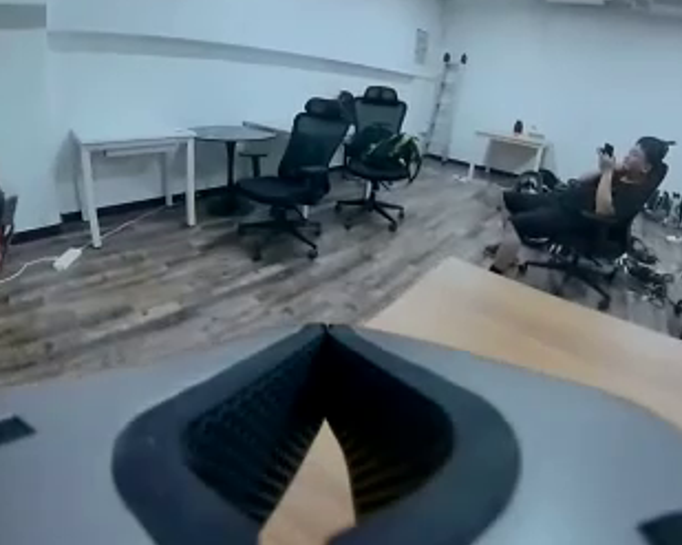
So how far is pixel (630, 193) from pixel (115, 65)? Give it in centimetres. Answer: 367.8
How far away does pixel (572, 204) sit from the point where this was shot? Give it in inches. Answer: 72.3
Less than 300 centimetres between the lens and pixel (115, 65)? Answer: Yep.
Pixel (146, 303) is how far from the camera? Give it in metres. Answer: 1.704
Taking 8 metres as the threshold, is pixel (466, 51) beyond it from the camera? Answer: Nope.
